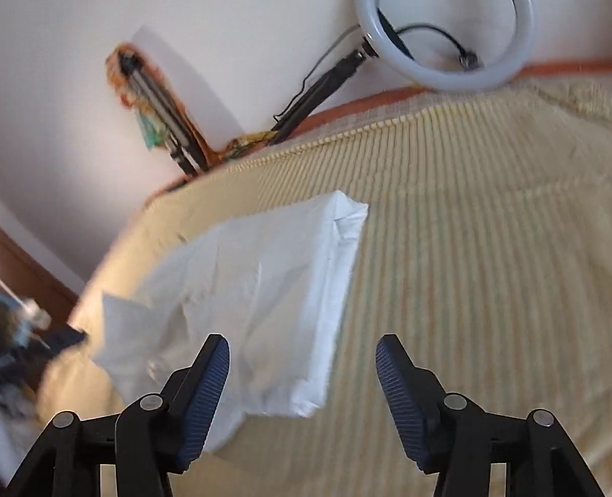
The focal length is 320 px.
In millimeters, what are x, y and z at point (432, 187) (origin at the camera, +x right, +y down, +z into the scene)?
(121, -59, 283)

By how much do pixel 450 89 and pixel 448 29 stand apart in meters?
0.116

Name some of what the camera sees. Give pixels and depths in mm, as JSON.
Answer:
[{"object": "colourful cloth", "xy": [152, 118], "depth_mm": 533}]

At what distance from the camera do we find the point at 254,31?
0.434m

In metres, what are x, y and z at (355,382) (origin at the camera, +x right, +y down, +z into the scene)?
(0.035, 0.093, 0.206)

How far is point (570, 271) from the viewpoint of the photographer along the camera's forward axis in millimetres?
170

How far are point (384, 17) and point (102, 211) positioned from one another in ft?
3.319

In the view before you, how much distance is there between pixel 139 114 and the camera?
520mm

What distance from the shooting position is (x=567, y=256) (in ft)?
0.581

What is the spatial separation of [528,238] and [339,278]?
0.524 feet

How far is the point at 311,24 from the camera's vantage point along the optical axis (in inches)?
16.22

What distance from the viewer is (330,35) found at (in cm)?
42.2

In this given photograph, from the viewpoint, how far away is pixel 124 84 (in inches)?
18.57

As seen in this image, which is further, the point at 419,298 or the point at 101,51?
the point at 101,51

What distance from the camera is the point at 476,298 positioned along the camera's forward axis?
7.93 inches

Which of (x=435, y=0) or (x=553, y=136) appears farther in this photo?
(x=435, y=0)

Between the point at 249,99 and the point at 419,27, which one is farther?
the point at 249,99

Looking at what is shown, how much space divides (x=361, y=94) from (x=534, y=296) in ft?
1.423
